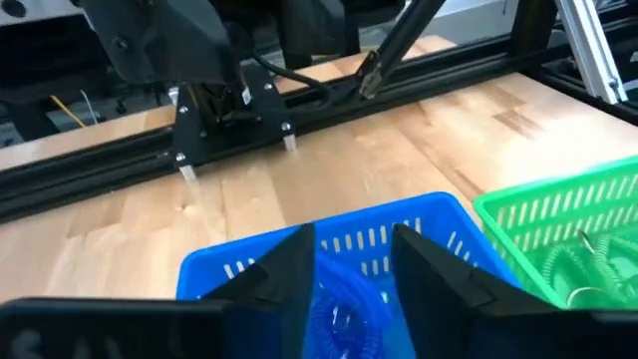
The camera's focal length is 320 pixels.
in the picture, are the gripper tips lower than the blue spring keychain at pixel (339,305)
no

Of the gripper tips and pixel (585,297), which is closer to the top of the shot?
the gripper tips

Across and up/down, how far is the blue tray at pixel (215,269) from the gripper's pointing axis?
left: 6.9 cm, down: 5.0 cm

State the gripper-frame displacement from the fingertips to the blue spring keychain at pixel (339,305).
left: 0.0 cm, down: 7.5 cm, forward: 5.4 cm

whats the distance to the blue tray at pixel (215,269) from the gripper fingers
10.0 cm

